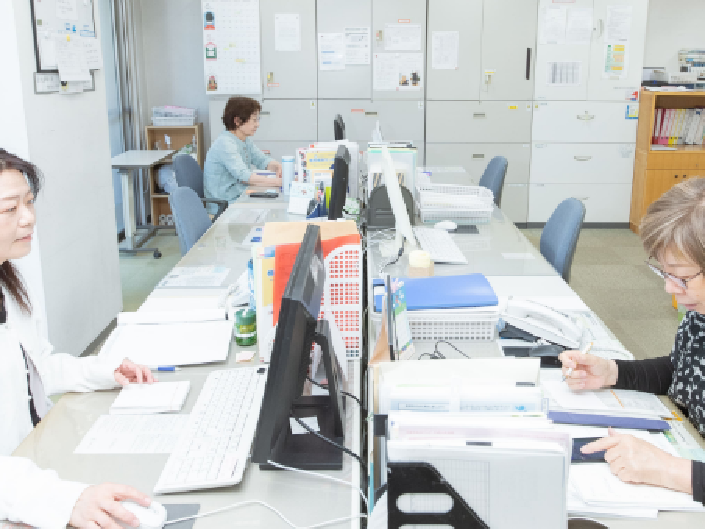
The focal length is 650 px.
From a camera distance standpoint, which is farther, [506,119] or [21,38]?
[506,119]

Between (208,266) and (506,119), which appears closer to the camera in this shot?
(208,266)

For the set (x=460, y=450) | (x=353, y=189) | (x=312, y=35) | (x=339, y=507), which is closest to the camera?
(x=460, y=450)

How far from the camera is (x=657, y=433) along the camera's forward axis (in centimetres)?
147

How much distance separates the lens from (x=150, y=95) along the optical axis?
6.24 m

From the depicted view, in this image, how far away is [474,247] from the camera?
2987mm

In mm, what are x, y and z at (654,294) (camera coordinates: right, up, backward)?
(2089, -197, -4449)

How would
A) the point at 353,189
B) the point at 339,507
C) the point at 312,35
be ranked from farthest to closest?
the point at 312,35, the point at 353,189, the point at 339,507

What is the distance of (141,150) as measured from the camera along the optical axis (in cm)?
594

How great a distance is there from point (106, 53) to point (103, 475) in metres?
5.04

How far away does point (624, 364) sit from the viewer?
1.66 m

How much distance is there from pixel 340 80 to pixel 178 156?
2.01 meters

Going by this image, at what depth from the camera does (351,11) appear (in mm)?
5475

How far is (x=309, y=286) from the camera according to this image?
4.24 feet

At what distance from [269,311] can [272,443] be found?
0.54 metres

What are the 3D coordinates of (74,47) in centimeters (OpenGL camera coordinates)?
(-140, 110, -323)

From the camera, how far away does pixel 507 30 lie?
5478 millimetres

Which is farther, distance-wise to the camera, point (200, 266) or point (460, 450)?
point (200, 266)

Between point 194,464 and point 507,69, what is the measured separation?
5016 millimetres

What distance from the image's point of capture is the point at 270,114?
5747 mm

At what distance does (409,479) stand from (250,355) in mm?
1058

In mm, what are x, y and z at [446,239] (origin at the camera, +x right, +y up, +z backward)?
(428, 118, -2908)

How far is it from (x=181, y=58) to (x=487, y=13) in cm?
292
